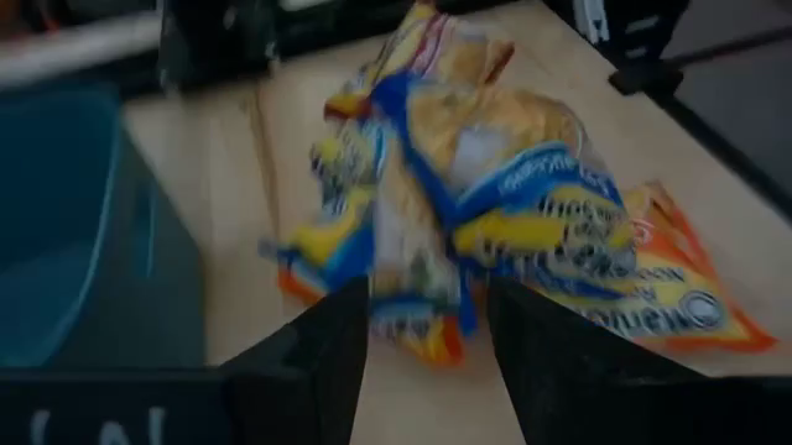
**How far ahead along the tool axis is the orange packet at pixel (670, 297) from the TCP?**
Looking down the gripper's axis, the fingertips are behind the orange packet at pixel (670, 297) by 0.083m.

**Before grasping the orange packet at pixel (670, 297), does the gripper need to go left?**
no

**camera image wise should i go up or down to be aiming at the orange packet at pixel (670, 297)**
For pointing at the orange packet at pixel (670, 297), the required shift in the wrist image is down.

